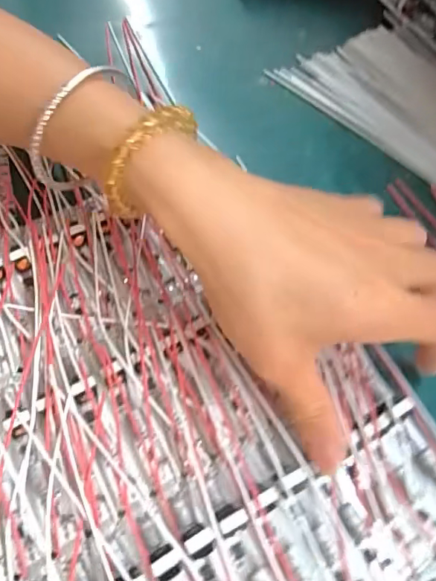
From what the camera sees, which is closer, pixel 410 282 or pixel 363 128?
pixel 410 282

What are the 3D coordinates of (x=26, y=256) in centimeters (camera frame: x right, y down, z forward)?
(-9.8, -1.9, 24.0)

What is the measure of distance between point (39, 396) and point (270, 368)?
10.0cm

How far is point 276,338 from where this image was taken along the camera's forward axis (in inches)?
7.50

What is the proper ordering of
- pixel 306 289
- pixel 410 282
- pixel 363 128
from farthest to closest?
pixel 363 128 → pixel 410 282 → pixel 306 289

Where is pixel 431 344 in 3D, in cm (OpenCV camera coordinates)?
(8.7, 2.0, 21.9)

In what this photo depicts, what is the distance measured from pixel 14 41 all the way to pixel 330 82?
0.707 feet

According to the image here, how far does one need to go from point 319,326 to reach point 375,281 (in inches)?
1.12

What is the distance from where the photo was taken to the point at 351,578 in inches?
8.50

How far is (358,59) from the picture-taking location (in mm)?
347

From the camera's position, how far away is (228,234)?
179 mm

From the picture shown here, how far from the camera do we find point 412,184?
1.026 feet

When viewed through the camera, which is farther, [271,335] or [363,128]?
[363,128]

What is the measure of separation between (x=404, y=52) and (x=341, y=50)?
0.156 feet

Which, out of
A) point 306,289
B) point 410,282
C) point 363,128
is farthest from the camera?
point 363,128

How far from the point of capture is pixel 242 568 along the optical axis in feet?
0.691

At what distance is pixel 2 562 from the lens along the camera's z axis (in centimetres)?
19.6

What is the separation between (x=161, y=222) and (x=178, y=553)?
0.415 feet

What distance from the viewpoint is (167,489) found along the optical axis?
0.217 m

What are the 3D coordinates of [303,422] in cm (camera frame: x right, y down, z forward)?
(3.4, 5.2, 21.4)

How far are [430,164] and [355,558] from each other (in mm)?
228

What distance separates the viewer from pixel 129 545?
8.11 inches
